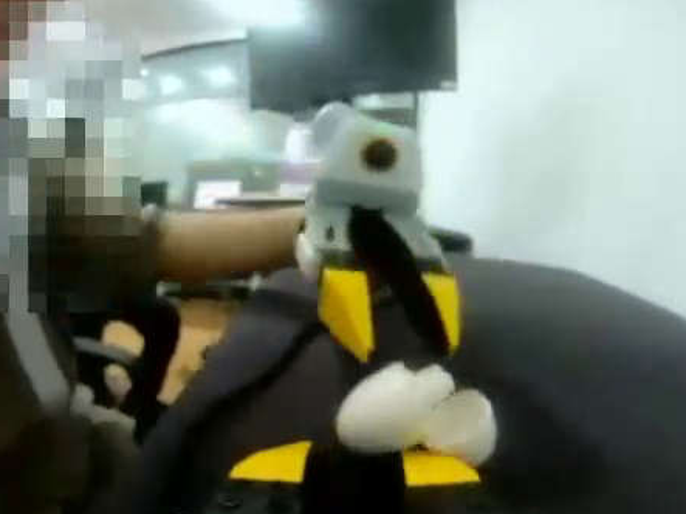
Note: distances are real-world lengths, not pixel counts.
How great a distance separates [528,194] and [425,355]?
906 millimetres

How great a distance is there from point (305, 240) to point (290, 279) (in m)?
0.24

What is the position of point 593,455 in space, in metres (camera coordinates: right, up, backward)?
(0.121, -0.091, -0.100)

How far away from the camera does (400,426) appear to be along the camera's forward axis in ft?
0.30

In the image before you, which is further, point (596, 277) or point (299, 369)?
point (596, 277)

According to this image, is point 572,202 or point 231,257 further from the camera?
point 572,202

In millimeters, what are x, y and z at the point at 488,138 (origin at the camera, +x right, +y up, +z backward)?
(565, 486, -1152)

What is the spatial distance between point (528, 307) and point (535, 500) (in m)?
0.31

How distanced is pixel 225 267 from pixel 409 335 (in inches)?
7.83

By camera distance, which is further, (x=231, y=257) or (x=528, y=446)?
(x=231, y=257)

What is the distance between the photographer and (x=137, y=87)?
7.042ft

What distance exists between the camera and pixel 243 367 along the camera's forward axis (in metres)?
0.19

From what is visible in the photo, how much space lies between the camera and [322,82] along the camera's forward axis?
0.79 m

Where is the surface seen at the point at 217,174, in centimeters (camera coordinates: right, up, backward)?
(-96.3, 65.8, -235.4)

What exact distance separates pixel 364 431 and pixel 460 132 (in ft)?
5.18

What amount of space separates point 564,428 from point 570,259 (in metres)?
0.76

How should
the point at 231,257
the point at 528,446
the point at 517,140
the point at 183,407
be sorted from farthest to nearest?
1. the point at 517,140
2. the point at 231,257
3. the point at 183,407
4. the point at 528,446

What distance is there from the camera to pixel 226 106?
92.00 inches

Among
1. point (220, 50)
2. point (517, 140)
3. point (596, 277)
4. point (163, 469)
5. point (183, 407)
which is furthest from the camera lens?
point (220, 50)

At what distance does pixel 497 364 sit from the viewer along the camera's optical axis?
0.671ft

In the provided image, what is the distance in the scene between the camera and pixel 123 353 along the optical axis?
1.484 ft

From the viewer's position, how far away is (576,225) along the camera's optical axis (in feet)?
2.25

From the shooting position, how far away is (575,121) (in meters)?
0.65
